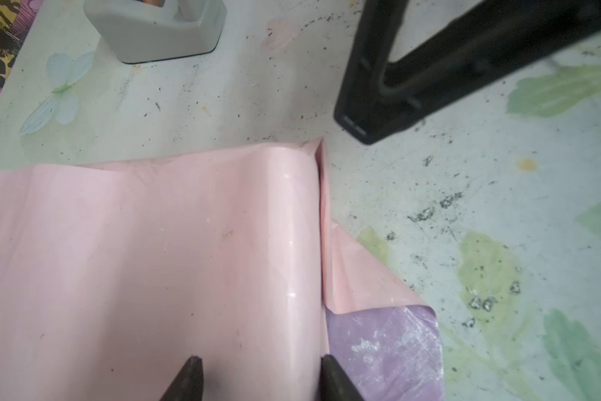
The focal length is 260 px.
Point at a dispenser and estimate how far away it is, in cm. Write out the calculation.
Pixel: (158, 36)
Edges: (98, 31), (221, 31)
Apparent span = 221 - 98 = 123 px
Physical span ≈ 11.7 cm
Distance from the camera = focal length · physical span / apparent span = 260 · 11.7 / 123 = 24.7 cm
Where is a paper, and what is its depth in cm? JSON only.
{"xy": [125, 262], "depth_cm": 11.7}
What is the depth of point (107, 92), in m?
0.272
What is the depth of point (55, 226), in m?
0.125
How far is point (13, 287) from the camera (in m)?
0.124
